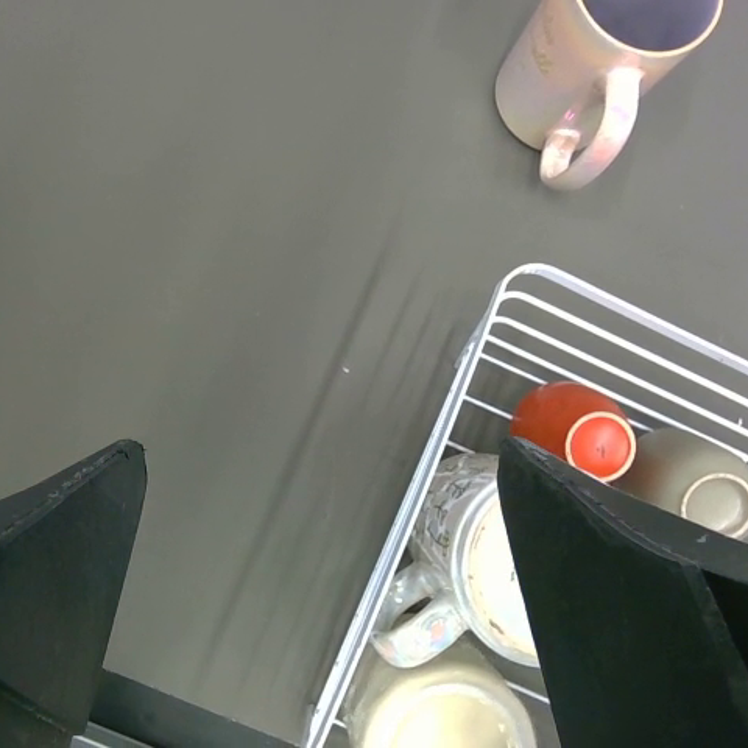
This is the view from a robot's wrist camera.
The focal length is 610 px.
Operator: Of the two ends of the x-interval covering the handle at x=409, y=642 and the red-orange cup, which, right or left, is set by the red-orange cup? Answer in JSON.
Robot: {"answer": "right"}
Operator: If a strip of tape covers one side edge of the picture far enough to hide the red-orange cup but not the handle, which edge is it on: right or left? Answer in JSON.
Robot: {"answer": "right"}
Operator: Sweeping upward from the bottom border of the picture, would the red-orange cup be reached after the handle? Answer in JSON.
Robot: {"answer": "yes"}
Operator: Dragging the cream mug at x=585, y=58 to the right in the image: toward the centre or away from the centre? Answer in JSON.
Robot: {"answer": "away from the centre"}
